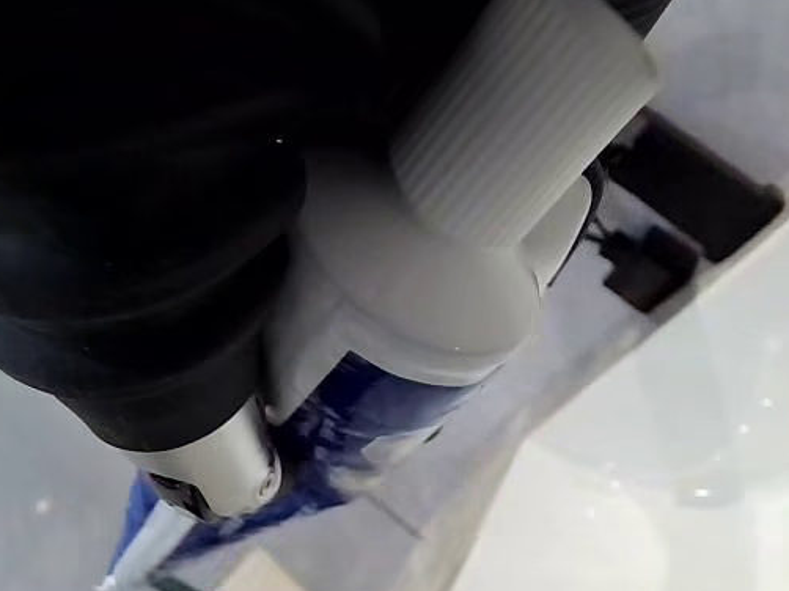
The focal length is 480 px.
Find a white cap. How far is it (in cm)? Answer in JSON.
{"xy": [546, 80], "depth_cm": 5.4}
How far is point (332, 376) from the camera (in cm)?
8.2
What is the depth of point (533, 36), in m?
0.05
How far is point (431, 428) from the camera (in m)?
0.09
